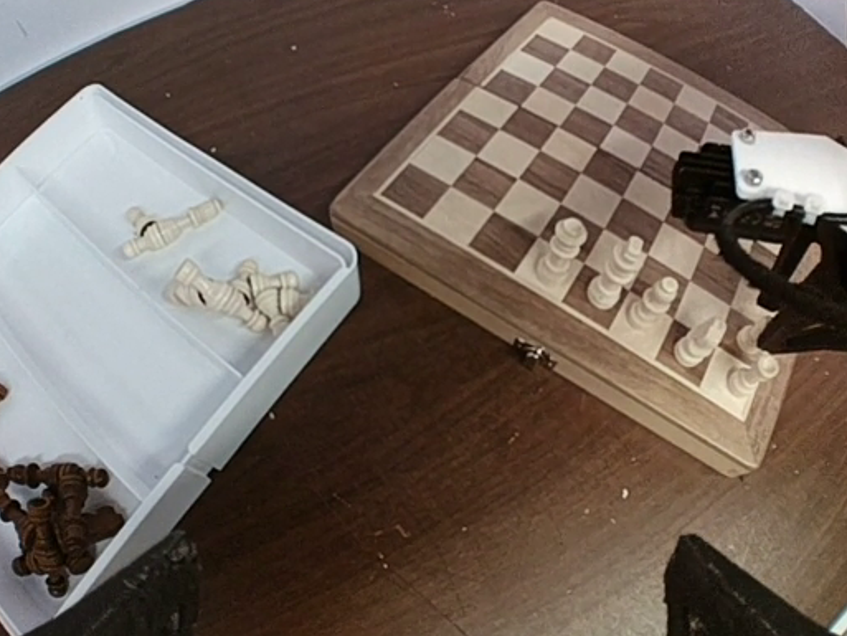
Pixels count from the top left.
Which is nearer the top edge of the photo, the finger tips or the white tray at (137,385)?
The white tray at (137,385) is closer to the top edge than the finger tips.

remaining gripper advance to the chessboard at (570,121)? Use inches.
The chessboard at (570,121): 12 in.

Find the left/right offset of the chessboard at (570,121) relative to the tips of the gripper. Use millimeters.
Roughly 92 mm to the right for the chessboard at (570,121).

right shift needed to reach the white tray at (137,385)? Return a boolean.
false

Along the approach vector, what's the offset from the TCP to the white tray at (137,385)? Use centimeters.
It's 17 cm.

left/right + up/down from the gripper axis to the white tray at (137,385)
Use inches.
Aligning the claw with the white tray at (137,385) in the gripper's own frame takes 7 in to the left and 3 in down.

